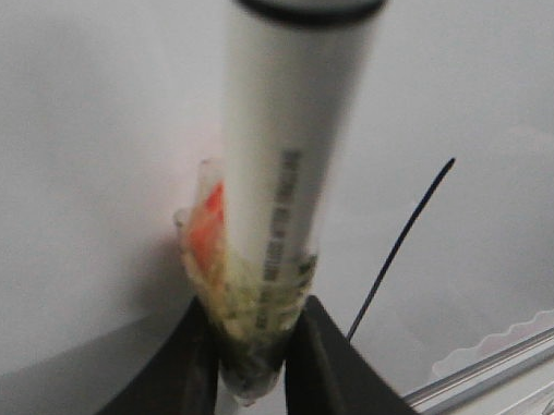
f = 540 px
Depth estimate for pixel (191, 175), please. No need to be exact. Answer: 4 inches from the camera.
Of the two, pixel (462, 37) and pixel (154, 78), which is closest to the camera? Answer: Pixel (154, 78) is the nearer one.
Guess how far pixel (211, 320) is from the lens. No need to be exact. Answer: 4 inches from the camera.
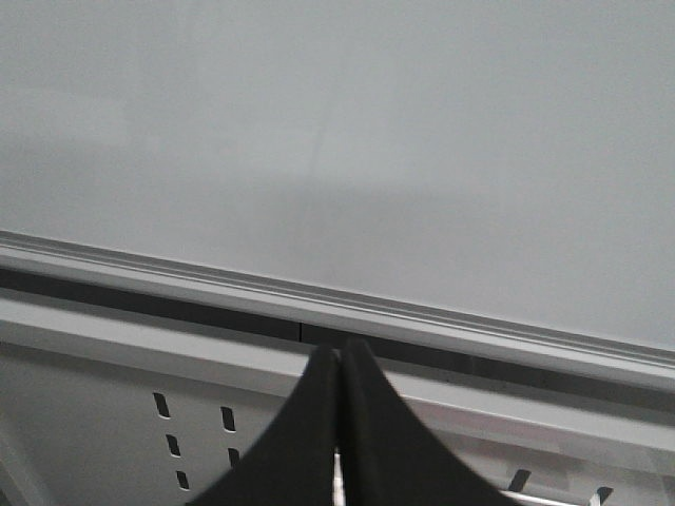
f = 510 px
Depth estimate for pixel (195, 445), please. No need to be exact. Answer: 14 inches from the camera.
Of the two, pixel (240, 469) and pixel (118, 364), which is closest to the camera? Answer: Pixel (240, 469) is the nearer one.
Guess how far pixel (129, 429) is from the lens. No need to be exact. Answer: 14 inches from the camera.
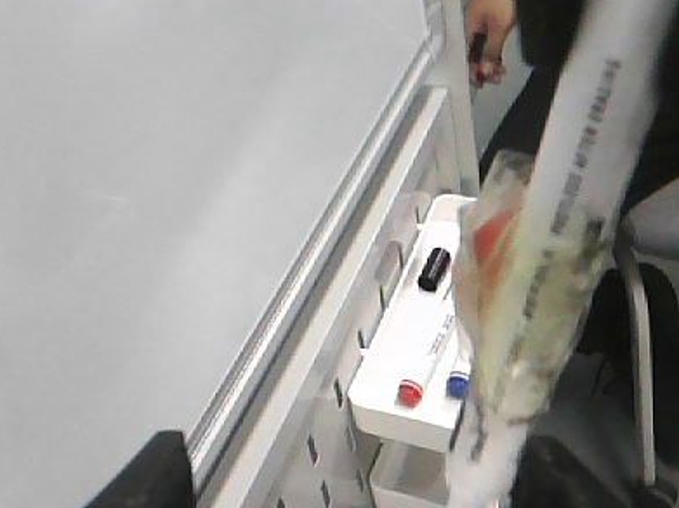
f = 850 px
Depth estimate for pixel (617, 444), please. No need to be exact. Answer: 49 inches from the camera.
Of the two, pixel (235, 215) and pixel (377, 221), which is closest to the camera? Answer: Pixel (235, 215) is the nearer one.
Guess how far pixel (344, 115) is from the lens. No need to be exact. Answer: 18 inches from the camera.
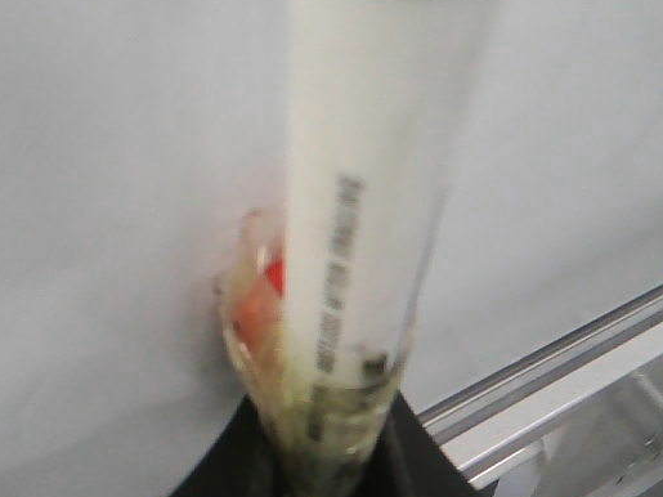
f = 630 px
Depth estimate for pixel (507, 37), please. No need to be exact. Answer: 5 inches from the camera.
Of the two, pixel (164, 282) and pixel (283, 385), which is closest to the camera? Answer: Pixel (283, 385) is the nearer one.
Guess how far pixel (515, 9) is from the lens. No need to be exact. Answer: 5 inches from the camera.
